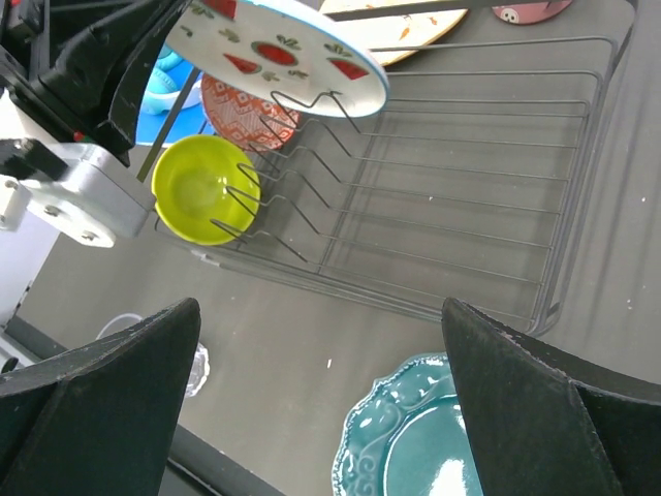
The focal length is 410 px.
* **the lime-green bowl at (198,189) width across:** 11.0 cm
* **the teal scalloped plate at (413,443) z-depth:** 31.3 cm
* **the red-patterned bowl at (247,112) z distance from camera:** 45.4 cm
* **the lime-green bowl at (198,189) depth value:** 42.8 cm
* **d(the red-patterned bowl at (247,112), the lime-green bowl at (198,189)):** 10.5 cm
